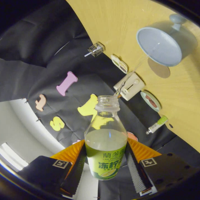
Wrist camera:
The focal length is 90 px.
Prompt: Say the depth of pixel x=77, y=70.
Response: Roughly 85.7 centimeters from the viewpoint.

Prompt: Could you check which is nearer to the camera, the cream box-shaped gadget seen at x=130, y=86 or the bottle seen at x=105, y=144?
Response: The bottle is nearer the lens.

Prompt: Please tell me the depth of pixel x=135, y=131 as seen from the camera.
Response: About 77.5 centimeters from the camera.

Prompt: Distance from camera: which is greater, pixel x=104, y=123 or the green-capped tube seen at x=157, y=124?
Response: It's the green-capped tube seen at x=157, y=124.

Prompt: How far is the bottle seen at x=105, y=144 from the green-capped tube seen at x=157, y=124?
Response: Looks like 59.2 centimeters.

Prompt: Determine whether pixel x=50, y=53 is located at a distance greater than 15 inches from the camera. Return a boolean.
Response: true

